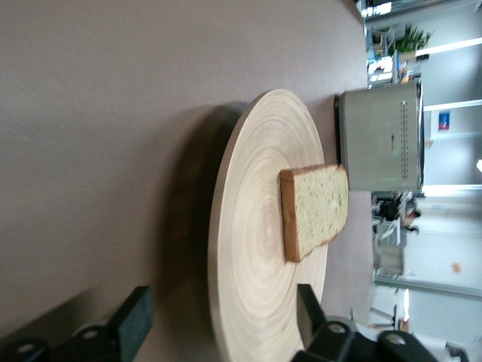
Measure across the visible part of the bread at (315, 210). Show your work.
True span ~ 10.3 cm
Edge pixels: (312, 166), (318, 246)
Apparent span = sqrt((318 - 312)**2 + (246 - 166)**2) = 80 px
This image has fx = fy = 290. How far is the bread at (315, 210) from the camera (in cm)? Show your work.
Depth = focal length * true span / apparent span = 290 * 10.3 / 80 = 37.3 cm
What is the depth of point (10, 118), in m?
0.124
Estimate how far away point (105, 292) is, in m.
0.162
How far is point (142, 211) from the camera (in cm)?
18.5
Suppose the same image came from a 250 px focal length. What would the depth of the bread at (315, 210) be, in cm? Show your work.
Depth = focal length * true span / apparent span = 250 * 10.3 / 80 = 32.2 cm
